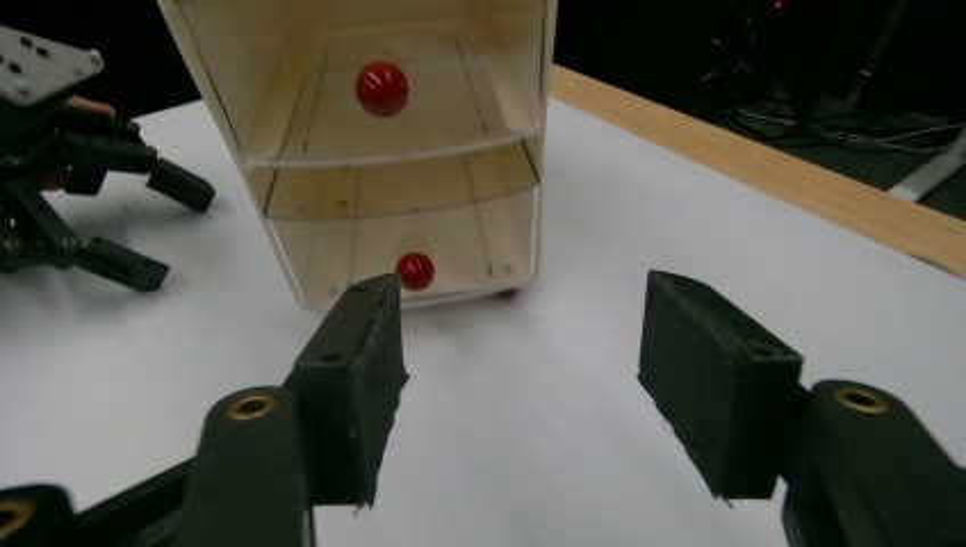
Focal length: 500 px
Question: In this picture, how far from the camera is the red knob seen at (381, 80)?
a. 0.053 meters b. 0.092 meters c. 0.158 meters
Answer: c.

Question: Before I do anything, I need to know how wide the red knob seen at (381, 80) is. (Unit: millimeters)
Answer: 16 millimeters.

